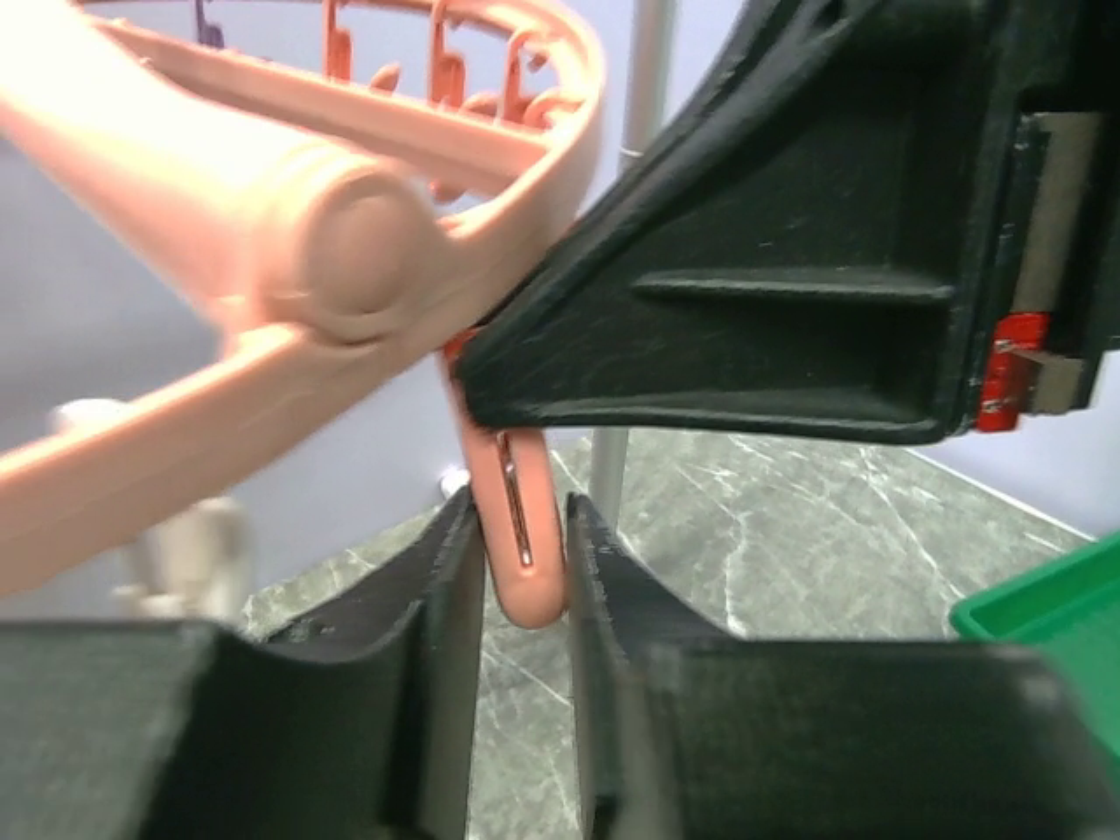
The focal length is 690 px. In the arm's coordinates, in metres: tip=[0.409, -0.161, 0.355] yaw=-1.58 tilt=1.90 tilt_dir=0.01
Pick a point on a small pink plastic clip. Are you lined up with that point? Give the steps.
Small pink plastic clip: pixel (525, 560)
Going straight down, the gripper lands at: (530, 505)
Error right in the picture ≈ 0.000 m
Error up in the picture ≈ -0.025 m
Picture right, in the arm's axes = (cos(yaw), sin(yaw)) = (cos(-1.58), sin(-1.58)) = (-0.009, -1.000)
Picture up, in the arm's axes = (-sin(yaw), cos(yaw)) = (1.000, -0.009)
Move = error right × picture right + error up × picture up = 0.000 × (-0.009, -1.000) + (-0.025) × (1.000, -0.009) = (-0.025, 0.000) m
Target = tip + move = (0.409, -0.161) + (-0.025, 0.000) = (0.384, -0.161) m
Distance to move = √((-0.025)² + 0.000²) = 0.025 m
Lined up (within 0.02 m)? 0.025 ≥ 0.02, so no
